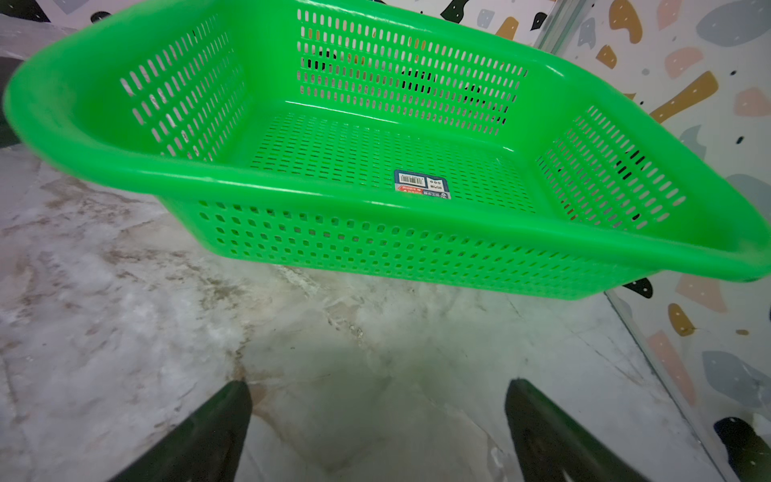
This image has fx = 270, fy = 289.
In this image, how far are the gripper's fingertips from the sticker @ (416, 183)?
Approximately 7.9 inches.

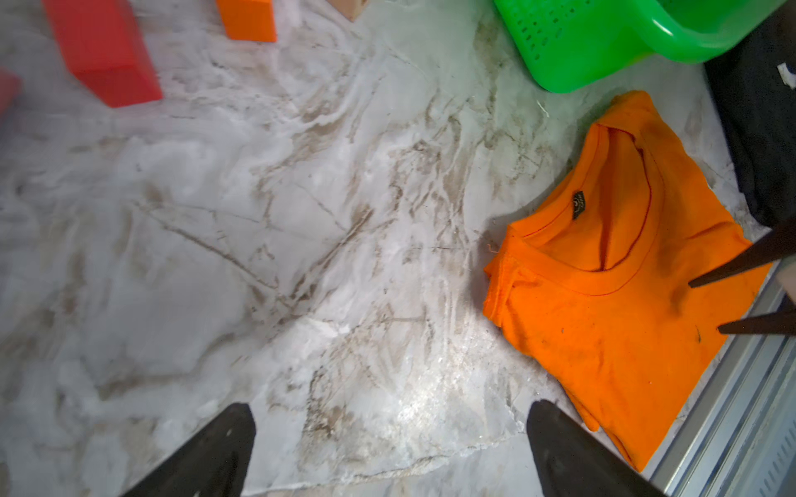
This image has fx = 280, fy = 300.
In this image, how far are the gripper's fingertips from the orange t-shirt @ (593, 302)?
Approximately 8.4 inches.

